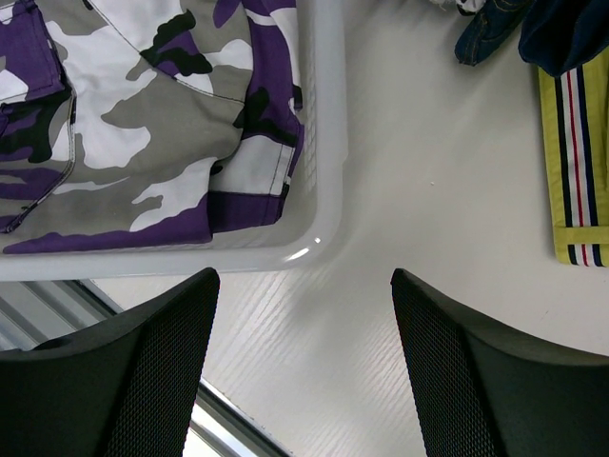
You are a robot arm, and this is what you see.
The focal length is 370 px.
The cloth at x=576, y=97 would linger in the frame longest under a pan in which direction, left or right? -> Right.
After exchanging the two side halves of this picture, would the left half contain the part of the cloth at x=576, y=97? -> Yes.
